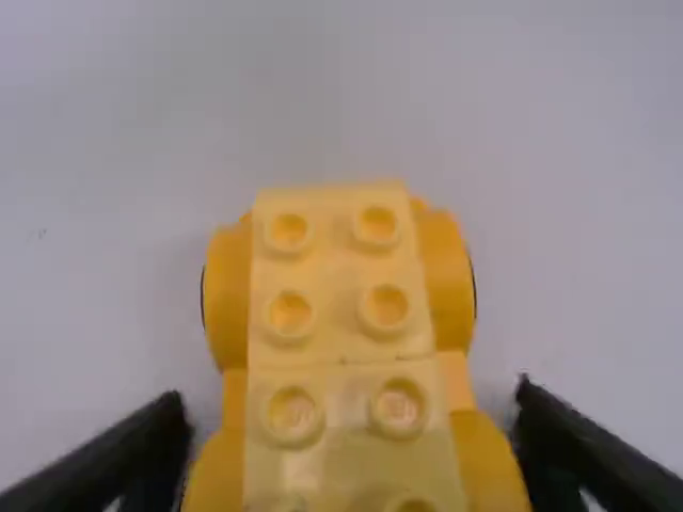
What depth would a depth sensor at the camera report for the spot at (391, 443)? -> 62 millimetres
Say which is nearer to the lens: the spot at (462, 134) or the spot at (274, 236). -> the spot at (274, 236)
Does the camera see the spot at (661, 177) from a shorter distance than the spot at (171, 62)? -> yes
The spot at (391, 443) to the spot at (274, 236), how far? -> 42 millimetres
